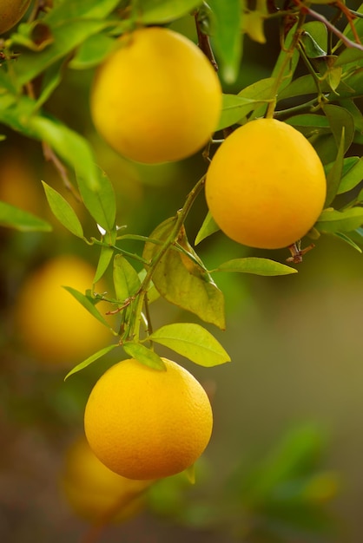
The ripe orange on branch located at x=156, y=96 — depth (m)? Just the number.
0.613
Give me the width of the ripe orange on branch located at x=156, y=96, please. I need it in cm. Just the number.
6.8
